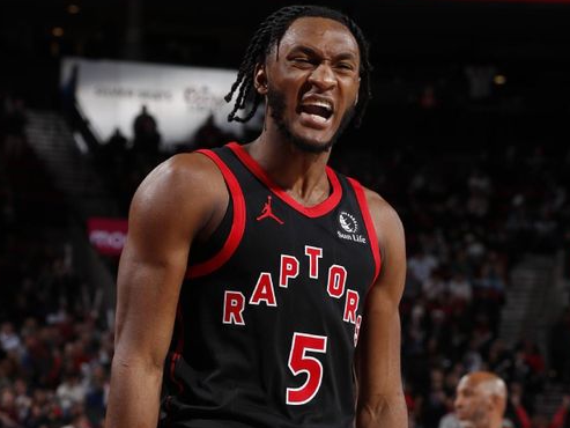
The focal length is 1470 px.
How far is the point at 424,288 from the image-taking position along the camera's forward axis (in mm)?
20958

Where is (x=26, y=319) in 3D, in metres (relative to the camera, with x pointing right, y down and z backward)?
(-3.43, 1.40, -19.51)

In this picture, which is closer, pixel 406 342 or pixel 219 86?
pixel 406 342

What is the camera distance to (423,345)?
63.1ft

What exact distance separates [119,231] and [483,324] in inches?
232

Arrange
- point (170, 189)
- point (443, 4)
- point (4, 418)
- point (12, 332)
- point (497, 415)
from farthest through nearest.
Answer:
point (443, 4), point (12, 332), point (4, 418), point (497, 415), point (170, 189)

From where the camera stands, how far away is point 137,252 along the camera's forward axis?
11.3ft

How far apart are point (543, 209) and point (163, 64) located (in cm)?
783

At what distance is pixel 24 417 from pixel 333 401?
13.0m

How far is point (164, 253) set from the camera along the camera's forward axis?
3.42m

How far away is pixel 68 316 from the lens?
64.3ft

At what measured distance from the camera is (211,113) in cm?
2697

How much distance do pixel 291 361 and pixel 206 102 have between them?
24243 mm

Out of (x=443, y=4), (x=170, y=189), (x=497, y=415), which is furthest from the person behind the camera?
(x=443, y=4)

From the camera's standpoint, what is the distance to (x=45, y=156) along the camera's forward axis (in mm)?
25620

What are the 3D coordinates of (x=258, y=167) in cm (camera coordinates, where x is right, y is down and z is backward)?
(-6, -11, -360)

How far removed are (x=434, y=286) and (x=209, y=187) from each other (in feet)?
58.0

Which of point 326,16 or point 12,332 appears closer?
point 326,16

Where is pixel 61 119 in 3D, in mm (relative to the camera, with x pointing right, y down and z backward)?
(-4031, -1701, -26554)

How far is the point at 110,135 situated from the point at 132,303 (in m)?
23.2

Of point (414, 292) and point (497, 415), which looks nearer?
point (497, 415)

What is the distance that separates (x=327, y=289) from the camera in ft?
11.6

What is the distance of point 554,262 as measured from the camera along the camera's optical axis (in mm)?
22788
